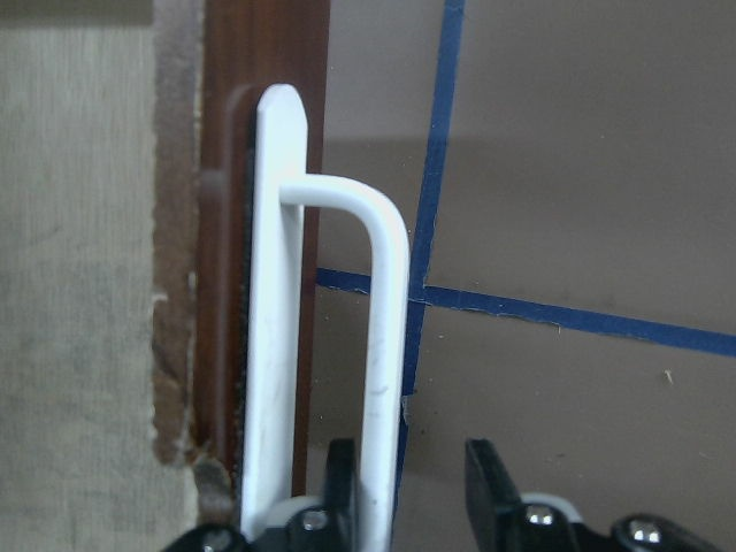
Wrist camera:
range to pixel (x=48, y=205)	0.180 m
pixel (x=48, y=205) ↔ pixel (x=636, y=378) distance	0.251 m
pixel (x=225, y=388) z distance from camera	0.114 m
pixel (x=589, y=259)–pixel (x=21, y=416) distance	0.242 m
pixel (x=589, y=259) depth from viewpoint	0.249 m
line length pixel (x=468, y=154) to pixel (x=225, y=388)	0.187 m
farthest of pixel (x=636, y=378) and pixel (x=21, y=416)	pixel (x=636, y=378)
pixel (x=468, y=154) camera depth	0.261 m
